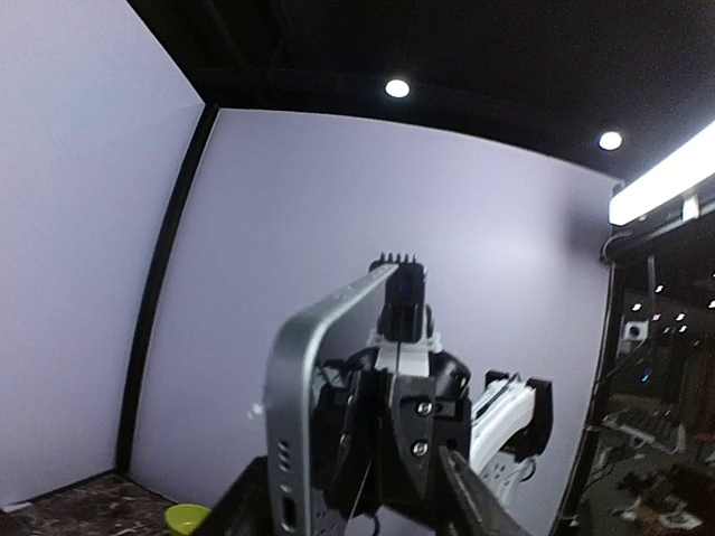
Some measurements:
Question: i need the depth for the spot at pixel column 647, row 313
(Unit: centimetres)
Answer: About 64.3 centimetres

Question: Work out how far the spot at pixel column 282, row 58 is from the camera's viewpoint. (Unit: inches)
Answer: About 103.3 inches

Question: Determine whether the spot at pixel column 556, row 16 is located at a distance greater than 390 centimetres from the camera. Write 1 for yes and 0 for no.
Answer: 0

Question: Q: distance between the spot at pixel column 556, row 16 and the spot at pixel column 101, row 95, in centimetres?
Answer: About 223.3 centimetres

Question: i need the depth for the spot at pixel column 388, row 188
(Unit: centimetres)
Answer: About 80.7 centimetres

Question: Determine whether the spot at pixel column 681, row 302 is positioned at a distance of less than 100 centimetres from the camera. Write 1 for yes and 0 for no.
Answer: 1

